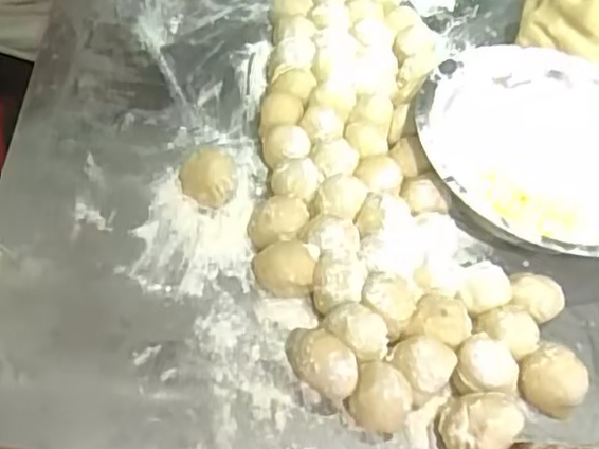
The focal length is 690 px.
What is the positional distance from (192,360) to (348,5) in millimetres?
506

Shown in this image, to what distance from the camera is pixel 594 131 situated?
2.679ft

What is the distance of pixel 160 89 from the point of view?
82.0cm

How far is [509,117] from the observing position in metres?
0.828

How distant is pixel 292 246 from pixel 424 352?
0.152 metres

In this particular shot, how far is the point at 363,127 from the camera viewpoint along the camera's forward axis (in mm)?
773

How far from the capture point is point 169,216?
2.358 ft

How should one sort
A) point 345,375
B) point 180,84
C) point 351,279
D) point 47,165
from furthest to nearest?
point 180,84
point 47,165
point 351,279
point 345,375

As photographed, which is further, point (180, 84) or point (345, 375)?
point (180, 84)

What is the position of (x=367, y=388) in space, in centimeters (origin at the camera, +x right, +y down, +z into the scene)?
(5.5, 13.6, 60.4)

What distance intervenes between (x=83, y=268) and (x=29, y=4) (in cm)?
62.5

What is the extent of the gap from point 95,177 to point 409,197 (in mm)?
333

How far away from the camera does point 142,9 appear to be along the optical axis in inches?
35.41

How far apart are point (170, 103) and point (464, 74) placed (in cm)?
34.2

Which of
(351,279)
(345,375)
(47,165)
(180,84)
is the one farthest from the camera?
(180,84)

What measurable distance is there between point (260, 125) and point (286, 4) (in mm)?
207

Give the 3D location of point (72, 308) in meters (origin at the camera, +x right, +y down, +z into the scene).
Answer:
(-0.214, 0.079, 0.640)

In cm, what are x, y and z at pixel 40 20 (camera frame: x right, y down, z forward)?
(-42.7, -33.7, 109.0)

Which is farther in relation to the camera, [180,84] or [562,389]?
[180,84]

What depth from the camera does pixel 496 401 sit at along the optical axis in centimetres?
61.5

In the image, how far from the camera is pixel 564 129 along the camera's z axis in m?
0.825

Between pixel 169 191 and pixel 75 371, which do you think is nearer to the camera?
pixel 75 371

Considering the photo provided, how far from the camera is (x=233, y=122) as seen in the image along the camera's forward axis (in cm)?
81.5
